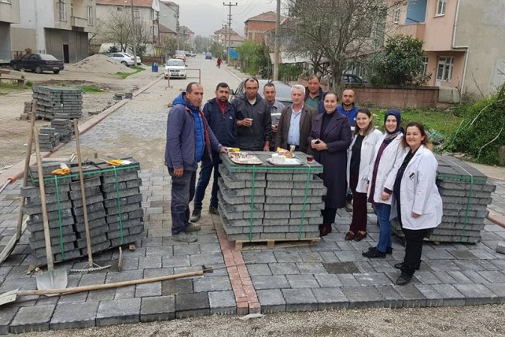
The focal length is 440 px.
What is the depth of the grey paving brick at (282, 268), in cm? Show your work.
Opposite edges: (270, 268), (297, 268)
True size ~ 30.2 cm
Size in pixels = 297 - 270 = 27 px
Distance from the camera = focal length * true size / size in pixels = 440 * 30.2 / 27 = 492.1 cm
